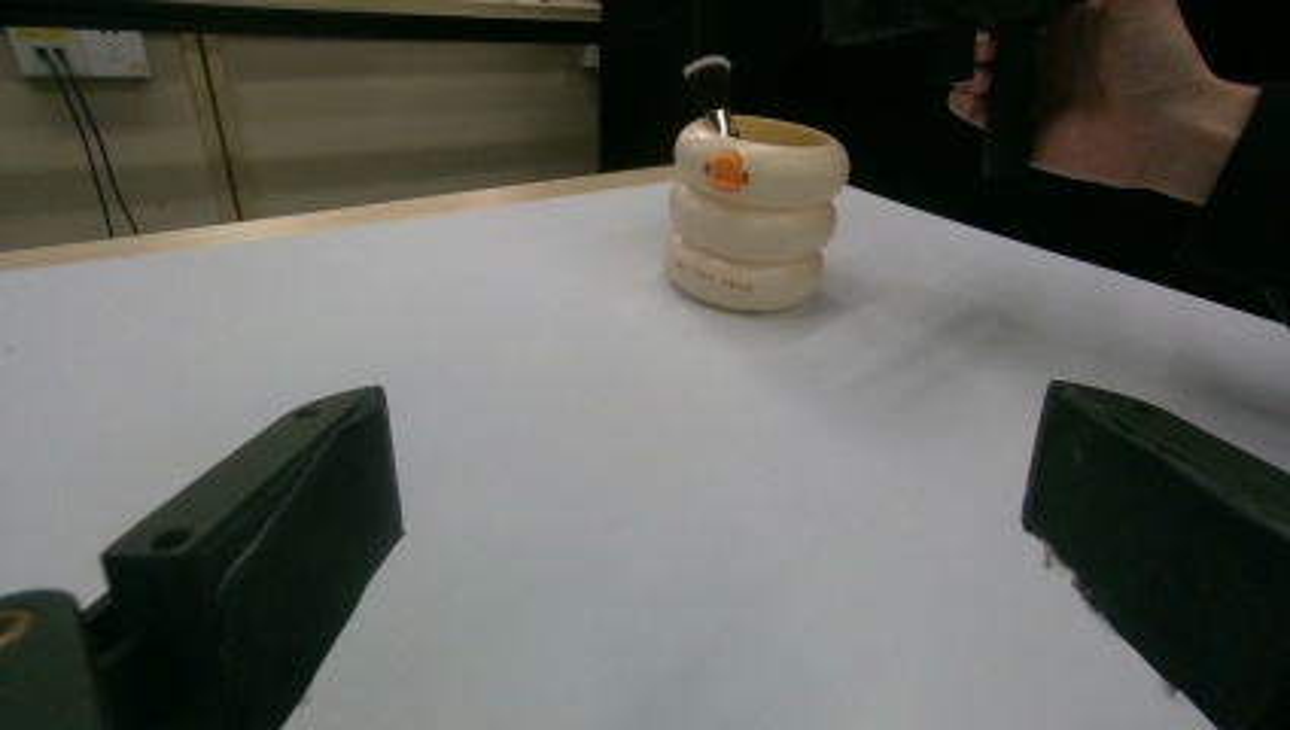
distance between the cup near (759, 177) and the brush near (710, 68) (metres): 0.085
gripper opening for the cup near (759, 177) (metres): 0.098
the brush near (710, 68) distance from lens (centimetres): 38.5
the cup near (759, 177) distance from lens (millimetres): 351
